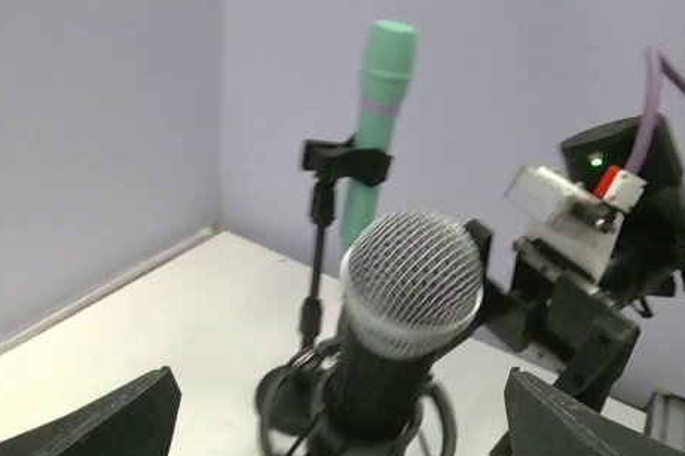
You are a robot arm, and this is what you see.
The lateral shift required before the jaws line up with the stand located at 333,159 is 2 centimeters to the left.
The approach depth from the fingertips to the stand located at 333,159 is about 34 centimeters.
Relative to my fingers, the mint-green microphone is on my right.
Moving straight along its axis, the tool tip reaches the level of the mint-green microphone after 39 centimeters.
